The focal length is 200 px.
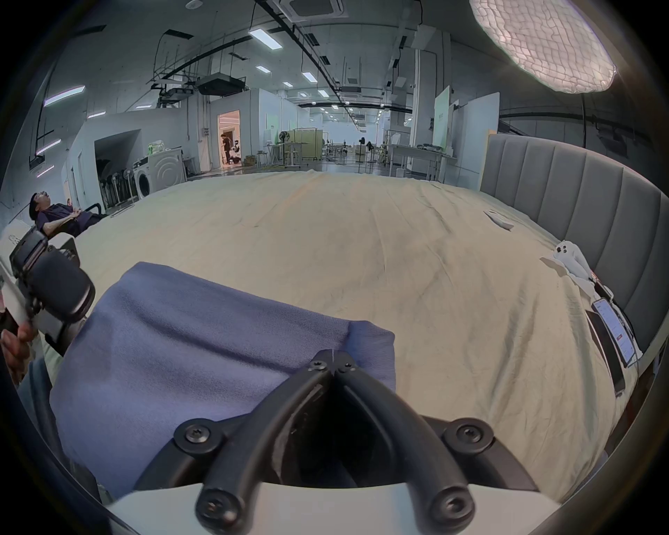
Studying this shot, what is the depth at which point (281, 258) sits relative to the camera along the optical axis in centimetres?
23.3

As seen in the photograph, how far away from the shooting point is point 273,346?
0.136m

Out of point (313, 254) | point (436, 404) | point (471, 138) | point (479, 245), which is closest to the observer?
point (436, 404)

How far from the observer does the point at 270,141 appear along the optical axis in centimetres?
578.8

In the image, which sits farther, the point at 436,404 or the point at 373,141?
the point at 373,141

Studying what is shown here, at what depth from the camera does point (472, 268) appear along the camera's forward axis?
0.756 ft

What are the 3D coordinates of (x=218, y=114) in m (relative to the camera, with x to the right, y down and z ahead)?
(-4.276, -5.648, 5.015)

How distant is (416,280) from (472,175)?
10.531 ft

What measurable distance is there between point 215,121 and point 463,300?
8.664 metres

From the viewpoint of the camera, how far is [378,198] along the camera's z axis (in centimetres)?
48.2

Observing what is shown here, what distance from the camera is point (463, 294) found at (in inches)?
7.36

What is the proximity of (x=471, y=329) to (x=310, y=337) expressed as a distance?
5.62 inches

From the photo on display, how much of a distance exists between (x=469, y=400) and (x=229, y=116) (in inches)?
334.74

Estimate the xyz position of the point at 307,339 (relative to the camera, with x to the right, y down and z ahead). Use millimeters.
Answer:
(-20, 53, 140)

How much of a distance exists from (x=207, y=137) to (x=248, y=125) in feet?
5.828

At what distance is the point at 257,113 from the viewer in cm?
504.1

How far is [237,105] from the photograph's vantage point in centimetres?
490.4

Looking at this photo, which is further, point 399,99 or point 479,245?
point 399,99

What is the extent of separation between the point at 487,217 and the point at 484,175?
630 millimetres

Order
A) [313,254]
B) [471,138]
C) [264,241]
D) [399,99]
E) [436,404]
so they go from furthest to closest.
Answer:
[399,99] > [471,138] > [264,241] > [313,254] > [436,404]

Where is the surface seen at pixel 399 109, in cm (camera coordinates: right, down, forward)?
(223.0, -543.2, 513.6)

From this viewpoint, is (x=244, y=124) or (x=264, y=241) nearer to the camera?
(x=264, y=241)

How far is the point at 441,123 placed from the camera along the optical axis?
110.62 inches
